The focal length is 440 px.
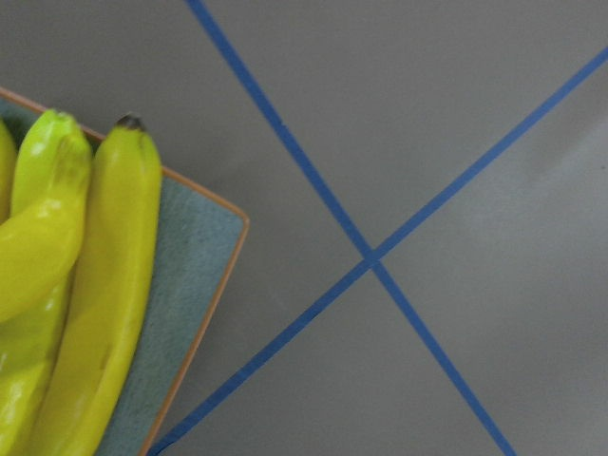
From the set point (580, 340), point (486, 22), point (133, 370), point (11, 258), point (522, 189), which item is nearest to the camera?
point (11, 258)

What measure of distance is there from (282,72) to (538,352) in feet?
1.181

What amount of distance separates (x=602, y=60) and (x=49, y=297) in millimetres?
511

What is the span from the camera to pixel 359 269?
370 millimetres

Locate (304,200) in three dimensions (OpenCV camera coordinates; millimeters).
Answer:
(0, -23, 351)

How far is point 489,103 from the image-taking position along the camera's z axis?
39.4 centimetres

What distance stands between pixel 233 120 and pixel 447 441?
347 mm

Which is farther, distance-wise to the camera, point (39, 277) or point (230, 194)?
point (230, 194)

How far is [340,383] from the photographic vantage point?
37.4 centimetres

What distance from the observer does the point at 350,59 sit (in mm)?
352

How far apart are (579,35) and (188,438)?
1.635 feet

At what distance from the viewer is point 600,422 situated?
0.469 metres

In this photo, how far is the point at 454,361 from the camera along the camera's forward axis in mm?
407

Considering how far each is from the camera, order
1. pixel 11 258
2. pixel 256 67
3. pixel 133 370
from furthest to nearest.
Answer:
1. pixel 256 67
2. pixel 133 370
3. pixel 11 258

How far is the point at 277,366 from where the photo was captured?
0.356 m

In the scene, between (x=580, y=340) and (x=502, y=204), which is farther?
(x=580, y=340)

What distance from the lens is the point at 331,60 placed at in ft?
1.138

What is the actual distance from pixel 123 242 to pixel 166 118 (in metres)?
0.116

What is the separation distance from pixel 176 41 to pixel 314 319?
235 mm

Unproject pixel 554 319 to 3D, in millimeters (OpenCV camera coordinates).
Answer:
(249, 89, 438)

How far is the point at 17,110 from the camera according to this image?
239 mm

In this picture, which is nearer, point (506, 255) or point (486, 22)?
point (486, 22)

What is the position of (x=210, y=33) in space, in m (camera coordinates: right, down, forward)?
(-0.068, -0.142, 0.319)
